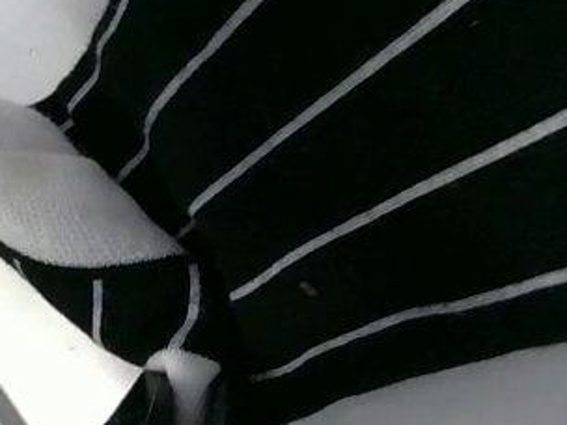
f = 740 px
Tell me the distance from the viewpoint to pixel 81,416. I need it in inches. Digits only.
7.9
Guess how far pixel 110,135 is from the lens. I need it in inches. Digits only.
5.5
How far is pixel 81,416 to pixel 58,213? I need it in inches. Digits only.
3.8
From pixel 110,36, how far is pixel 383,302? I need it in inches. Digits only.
2.6
